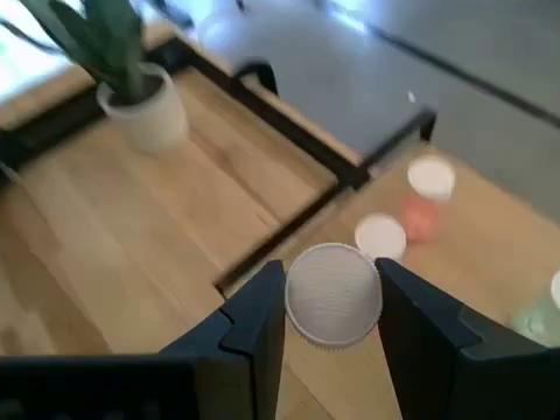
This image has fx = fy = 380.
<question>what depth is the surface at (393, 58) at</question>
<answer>about 1929 millimetres</answer>
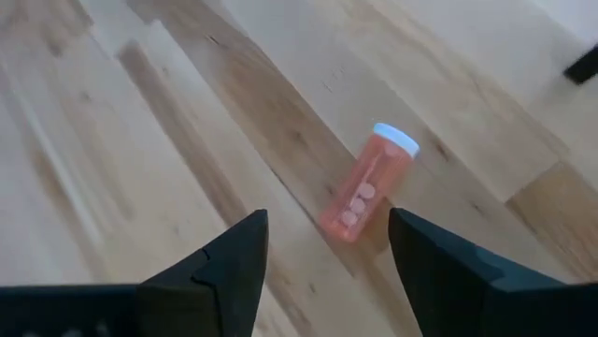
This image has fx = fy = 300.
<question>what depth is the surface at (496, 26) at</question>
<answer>about 172 millimetres</answer>
